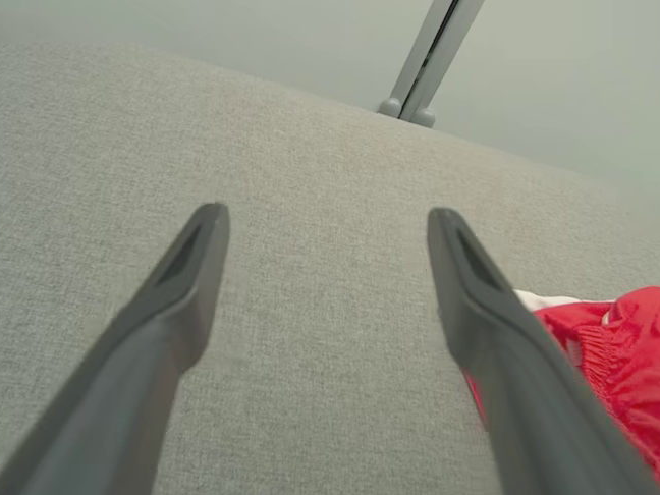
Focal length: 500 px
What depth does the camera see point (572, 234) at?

About 449 millimetres.

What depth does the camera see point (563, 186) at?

About 540 millimetres.

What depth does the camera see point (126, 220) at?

About 284 millimetres.

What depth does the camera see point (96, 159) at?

About 310 millimetres.

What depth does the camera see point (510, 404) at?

About 72 millimetres.

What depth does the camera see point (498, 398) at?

About 76 millimetres.

